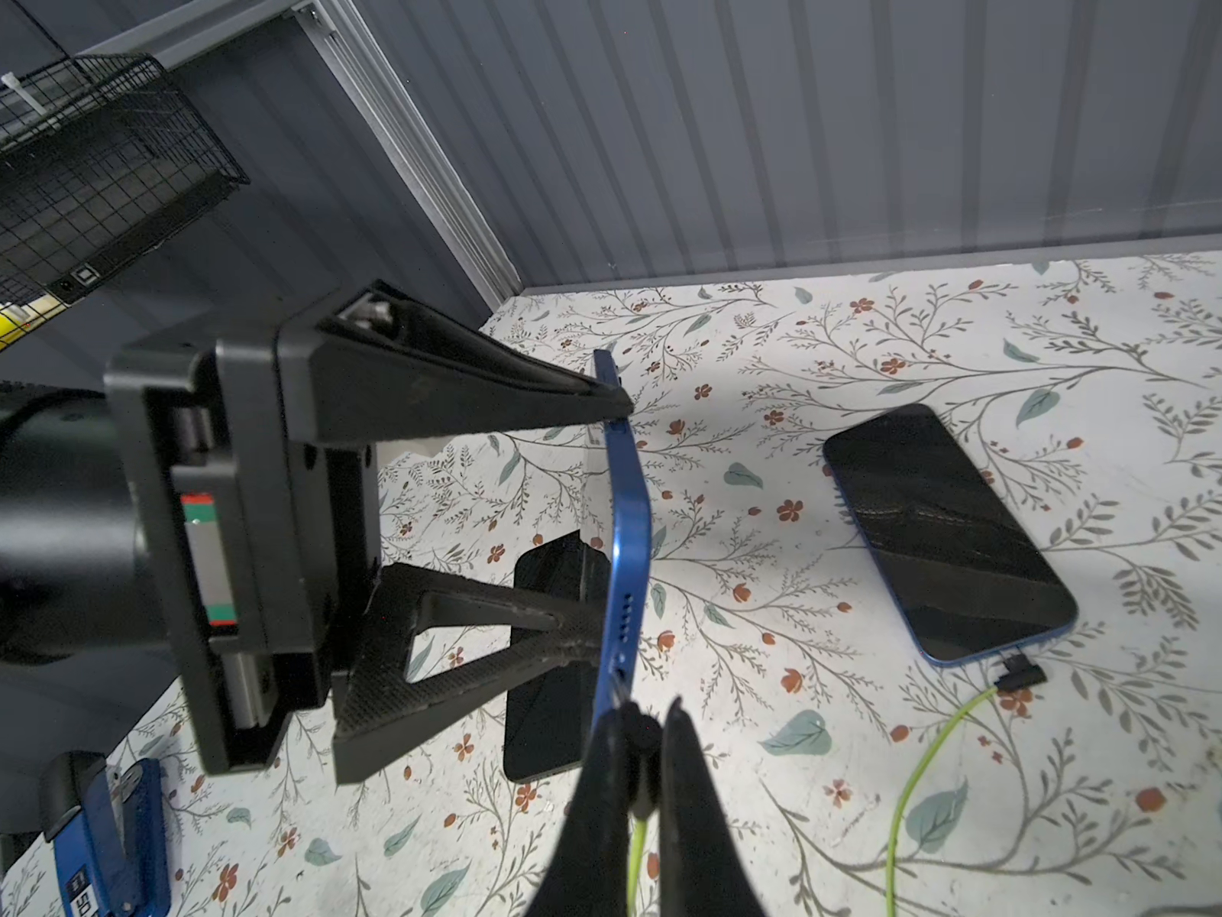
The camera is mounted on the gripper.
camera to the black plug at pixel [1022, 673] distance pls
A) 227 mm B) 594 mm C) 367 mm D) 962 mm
A)
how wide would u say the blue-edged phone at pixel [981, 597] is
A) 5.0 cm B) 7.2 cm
B)
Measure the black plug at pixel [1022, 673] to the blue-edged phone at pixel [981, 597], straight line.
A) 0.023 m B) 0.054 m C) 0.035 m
C)
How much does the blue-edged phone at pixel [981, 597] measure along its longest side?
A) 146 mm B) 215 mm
A)
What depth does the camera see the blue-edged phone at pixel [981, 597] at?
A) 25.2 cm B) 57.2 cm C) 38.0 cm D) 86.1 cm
A)
